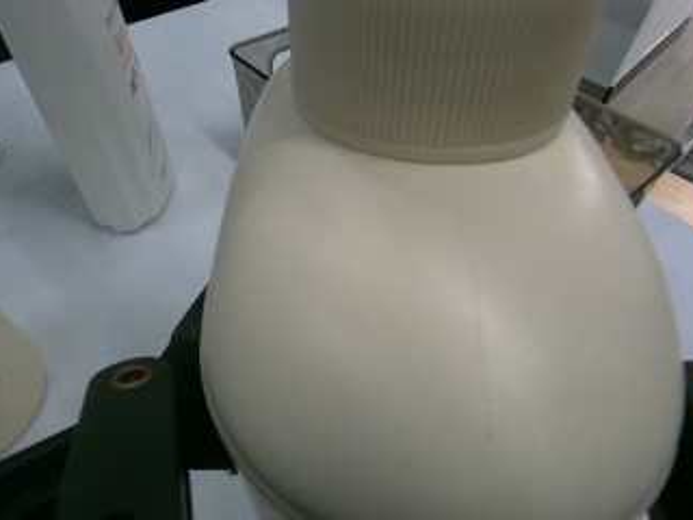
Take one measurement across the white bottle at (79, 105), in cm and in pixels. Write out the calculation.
Physical size ~ 5.9 cm
Edges: (46, 122), (141, 75)
Size in the image = sqrt((141 - 46)**2 + (122 - 75)**2) = 106 px
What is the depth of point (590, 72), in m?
1.574
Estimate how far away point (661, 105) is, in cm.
161.8
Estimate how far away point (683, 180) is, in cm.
40.8
